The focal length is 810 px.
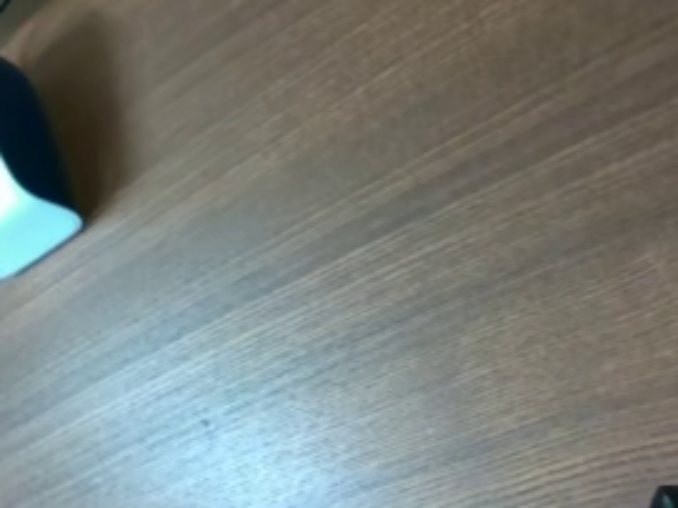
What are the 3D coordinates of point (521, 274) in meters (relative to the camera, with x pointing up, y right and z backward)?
(-0.008, 0.072, -0.336)

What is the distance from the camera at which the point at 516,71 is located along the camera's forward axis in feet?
1.120

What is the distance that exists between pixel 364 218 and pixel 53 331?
0.672 feet

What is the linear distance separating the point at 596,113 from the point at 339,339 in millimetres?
144

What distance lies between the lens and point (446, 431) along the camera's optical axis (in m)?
0.346

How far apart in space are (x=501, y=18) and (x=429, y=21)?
32mm

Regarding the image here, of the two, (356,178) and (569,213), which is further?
(356,178)

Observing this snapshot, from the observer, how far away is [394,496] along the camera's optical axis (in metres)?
0.355

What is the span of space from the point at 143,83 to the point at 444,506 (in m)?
0.264

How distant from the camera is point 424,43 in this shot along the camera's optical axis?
36.1 centimetres

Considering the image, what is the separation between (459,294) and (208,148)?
0.151 metres

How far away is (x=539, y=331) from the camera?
0.331 m

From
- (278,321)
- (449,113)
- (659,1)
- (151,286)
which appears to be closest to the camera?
(659,1)

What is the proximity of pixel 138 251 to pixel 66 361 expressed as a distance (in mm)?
81

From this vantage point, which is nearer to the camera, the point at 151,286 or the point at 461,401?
the point at 461,401

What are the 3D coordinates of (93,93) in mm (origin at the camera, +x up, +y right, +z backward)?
(92, -142, -453)

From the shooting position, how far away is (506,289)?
0.338 metres

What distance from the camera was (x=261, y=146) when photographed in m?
0.397

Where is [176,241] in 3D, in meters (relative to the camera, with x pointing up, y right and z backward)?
(0.007, -0.086, -0.418)

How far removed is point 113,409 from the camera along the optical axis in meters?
0.430

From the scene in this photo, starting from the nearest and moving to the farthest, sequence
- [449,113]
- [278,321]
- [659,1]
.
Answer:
[659,1] < [449,113] < [278,321]

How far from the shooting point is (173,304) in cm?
41.6

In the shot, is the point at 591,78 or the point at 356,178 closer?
the point at 591,78
